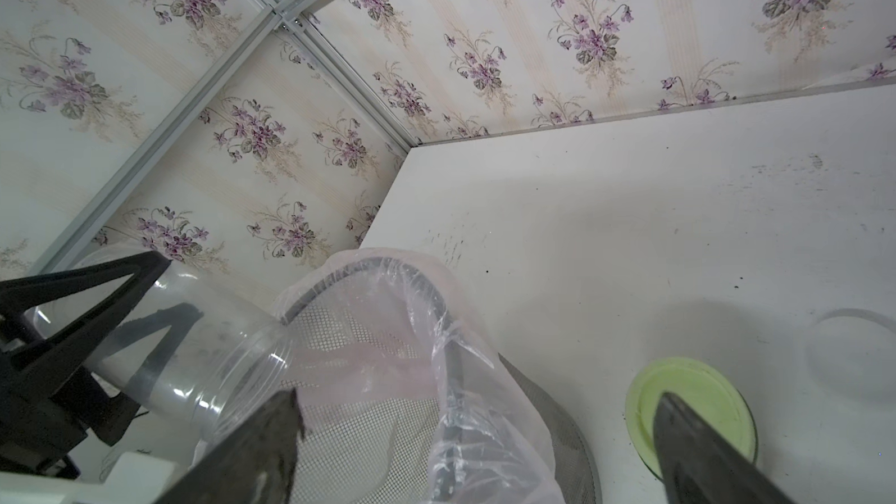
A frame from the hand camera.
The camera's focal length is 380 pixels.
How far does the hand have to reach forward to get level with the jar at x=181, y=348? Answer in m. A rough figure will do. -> 0.10 m
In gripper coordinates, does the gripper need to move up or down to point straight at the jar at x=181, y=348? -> down
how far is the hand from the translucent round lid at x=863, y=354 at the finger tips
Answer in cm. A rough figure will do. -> 40 cm
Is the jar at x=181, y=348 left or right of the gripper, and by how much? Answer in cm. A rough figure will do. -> 17 cm left
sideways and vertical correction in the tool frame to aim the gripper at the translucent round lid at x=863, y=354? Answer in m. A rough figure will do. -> 0.32 m right, 0.16 m down
